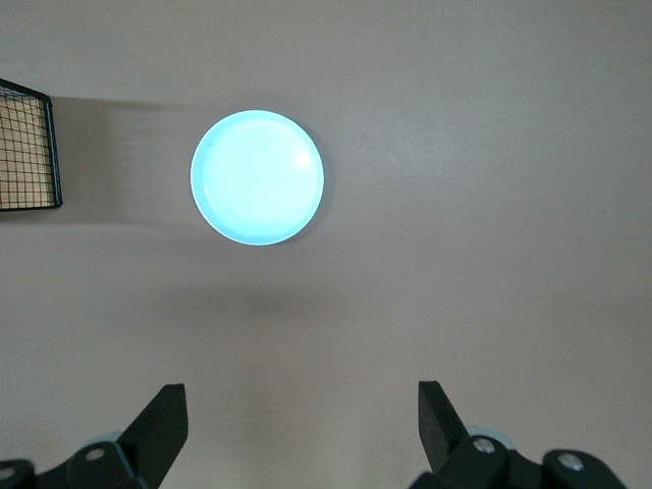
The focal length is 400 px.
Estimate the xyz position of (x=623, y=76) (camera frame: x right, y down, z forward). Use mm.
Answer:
(403, -231, 532)

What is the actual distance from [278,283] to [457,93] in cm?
37.0

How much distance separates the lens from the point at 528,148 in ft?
1.805

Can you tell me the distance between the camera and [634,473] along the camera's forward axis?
0.622 meters

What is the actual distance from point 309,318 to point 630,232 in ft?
1.587

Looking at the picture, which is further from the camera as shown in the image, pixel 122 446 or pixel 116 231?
pixel 116 231

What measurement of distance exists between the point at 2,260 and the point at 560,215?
829 mm

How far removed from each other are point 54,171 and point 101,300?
0.650 feet

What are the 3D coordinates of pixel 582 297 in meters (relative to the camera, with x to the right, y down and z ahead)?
(0.377, 0.077, 0.581)

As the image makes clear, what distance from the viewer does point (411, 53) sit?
534 millimetres

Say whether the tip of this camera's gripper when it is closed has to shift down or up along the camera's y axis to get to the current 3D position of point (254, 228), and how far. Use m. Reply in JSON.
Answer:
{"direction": "up", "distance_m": 0.085}

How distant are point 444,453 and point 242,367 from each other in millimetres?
535

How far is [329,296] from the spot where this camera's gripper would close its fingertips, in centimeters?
42.5

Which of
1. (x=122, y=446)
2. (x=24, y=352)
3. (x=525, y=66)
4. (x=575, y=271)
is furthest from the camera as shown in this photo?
(x=24, y=352)

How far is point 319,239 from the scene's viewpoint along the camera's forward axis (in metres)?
0.577

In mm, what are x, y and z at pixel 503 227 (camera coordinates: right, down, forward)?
(253, -27, 568)

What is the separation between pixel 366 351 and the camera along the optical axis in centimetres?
60.1

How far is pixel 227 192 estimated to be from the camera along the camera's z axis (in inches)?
22.31

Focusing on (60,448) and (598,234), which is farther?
(60,448)

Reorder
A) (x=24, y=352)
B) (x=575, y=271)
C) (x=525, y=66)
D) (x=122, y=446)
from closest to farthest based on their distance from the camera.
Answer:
(x=122, y=446)
(x=525, y=66)
(x=575, y=271)
(x=24, y=352)

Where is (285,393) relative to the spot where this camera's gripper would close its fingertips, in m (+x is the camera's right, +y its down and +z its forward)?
(-0.056, 0.170, 0.450)

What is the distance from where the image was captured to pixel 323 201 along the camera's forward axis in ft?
1.866

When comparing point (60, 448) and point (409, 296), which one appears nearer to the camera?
point (409, 296)

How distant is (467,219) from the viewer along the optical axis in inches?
22.33

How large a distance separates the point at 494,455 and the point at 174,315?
0.572 m

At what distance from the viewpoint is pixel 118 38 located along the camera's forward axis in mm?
538

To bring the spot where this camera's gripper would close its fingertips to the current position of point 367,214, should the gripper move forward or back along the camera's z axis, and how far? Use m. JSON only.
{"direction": "forward", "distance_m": 0.406}
